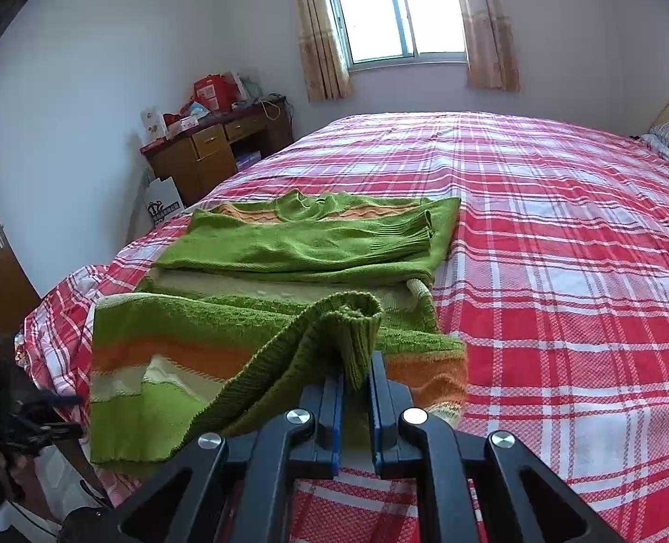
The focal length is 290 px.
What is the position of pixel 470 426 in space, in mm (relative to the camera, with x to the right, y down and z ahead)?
(83, 95, 145)

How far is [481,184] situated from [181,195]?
1968 millimetres

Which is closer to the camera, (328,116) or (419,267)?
(419,267)

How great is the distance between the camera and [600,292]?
18.9 centimetres

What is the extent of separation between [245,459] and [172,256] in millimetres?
385

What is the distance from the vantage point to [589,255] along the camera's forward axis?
0.765 ft

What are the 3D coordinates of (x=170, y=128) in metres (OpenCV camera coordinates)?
(-1.131, -0.984, 1.564)

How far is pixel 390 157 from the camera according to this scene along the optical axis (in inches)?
23.91

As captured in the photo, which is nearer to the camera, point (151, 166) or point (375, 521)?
point (375, 521)

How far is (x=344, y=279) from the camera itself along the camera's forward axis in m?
0.271

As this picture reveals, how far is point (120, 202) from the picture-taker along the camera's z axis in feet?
5.170

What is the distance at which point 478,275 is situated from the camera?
0.825ft

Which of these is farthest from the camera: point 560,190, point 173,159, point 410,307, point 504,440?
point 173,159

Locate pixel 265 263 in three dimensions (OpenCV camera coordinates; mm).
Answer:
(-77, -9, 320)

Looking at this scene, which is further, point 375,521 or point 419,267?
point 419,267

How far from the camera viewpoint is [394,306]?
23.4 centimetres

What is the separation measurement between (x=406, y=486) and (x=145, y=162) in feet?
7.704

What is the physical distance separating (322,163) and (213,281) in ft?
1.431

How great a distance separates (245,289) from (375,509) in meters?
0.245

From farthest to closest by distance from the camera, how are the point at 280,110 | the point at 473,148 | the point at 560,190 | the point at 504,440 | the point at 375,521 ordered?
the point at 280,110, the point at 473,148, the point at 560,190, the point at 375,521, the point at 504,440

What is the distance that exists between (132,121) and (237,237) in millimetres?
2038

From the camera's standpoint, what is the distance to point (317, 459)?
6.4 centimetres

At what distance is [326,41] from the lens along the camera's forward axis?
1.711 m
